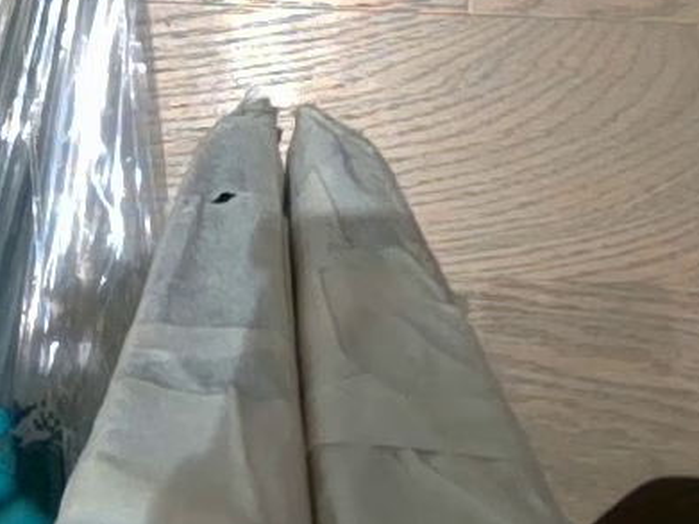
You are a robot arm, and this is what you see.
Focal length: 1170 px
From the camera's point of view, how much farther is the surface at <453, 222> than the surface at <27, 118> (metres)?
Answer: Looks like 0.081 m.
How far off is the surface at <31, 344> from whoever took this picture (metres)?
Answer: The surface at <31, 344> sits about 0.503 m away.
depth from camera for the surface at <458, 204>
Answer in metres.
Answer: The depth is 0.607 m.
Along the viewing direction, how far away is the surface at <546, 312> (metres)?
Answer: Looks like 0.616 m.
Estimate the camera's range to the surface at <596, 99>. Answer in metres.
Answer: It's about 0.613 m away.
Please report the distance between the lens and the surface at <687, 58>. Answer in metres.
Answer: The camera is 0.618 m from the surface at <687, 58>.
